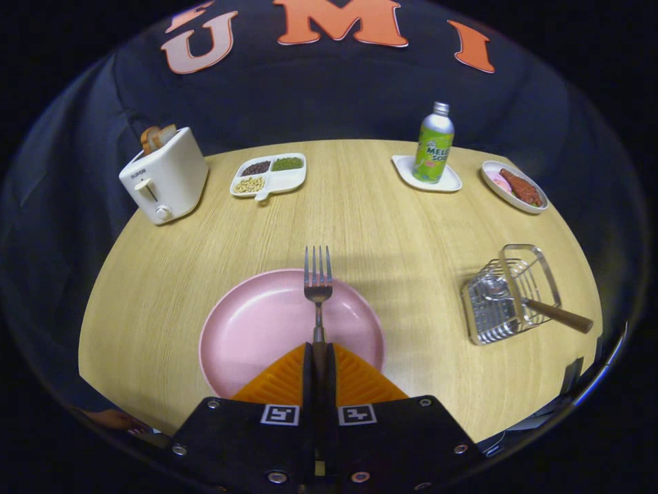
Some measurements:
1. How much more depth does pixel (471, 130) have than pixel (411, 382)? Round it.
About 0.35 metres
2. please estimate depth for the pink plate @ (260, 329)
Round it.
About 0.24 metres
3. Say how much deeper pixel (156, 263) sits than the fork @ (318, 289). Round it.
About 0.13 metres
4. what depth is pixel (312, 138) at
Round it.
About 0.65 metres
